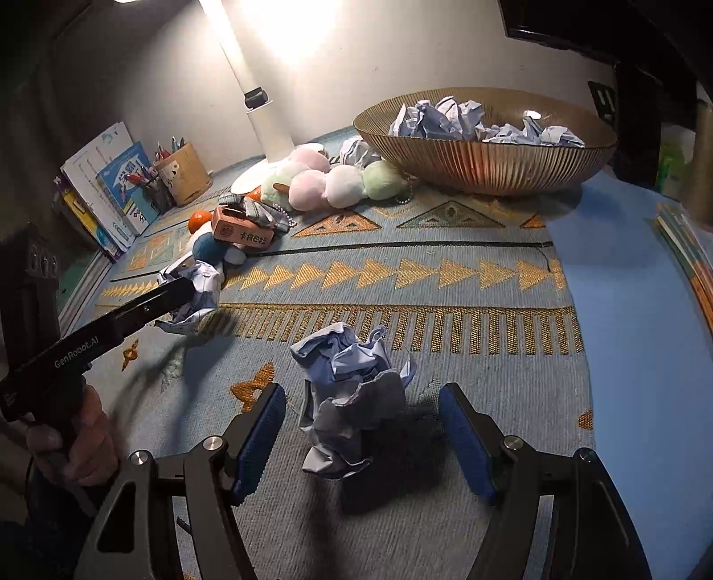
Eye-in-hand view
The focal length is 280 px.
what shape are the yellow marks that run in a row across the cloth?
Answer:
triangles
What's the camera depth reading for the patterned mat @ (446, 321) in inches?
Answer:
5.9 in.
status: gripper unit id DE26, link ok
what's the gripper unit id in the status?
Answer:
it's DE26
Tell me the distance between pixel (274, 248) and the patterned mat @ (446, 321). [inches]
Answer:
6.8 in.
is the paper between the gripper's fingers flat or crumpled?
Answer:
it's crumpled up.
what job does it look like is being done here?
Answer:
picking up scrap paper
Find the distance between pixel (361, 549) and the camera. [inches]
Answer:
3.6 in.
